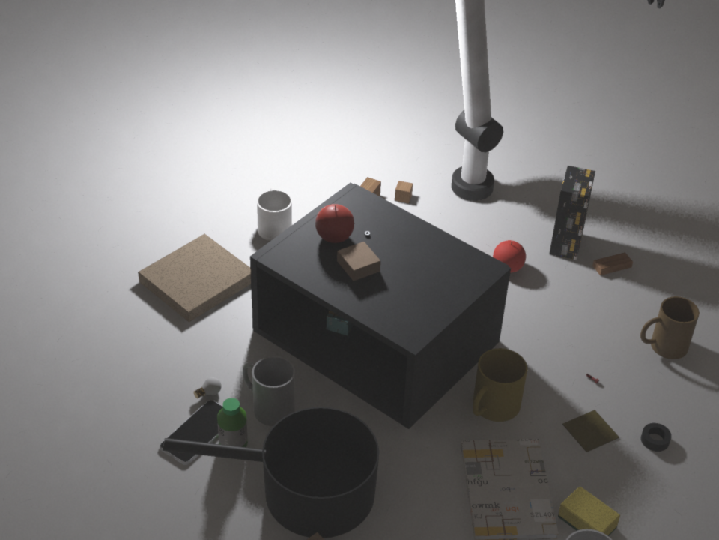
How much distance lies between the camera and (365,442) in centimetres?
214.8

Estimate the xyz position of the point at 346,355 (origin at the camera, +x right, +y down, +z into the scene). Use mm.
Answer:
(-26, 167, 2381)

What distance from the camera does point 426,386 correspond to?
88.27 inches

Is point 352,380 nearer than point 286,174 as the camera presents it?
Yes

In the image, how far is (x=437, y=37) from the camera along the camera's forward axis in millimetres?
3287

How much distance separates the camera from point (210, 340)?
95.29 inches

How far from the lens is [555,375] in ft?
7.812

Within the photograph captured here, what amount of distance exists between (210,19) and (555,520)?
181.0 cm

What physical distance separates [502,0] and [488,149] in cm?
91.4

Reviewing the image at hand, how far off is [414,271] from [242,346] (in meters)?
0.386

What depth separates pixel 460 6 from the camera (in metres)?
2.422

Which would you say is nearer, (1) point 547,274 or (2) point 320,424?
(2) point 320,424

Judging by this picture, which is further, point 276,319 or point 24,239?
point 24,239

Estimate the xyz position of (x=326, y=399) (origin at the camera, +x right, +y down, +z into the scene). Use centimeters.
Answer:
(-6.4, 24.6, 231.6)

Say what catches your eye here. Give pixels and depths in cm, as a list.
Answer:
- cube [404,192]: 274.1 cm

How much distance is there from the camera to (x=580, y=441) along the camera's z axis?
2.256 metres

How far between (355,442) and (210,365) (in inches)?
14.38

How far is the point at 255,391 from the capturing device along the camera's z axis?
7.302ft
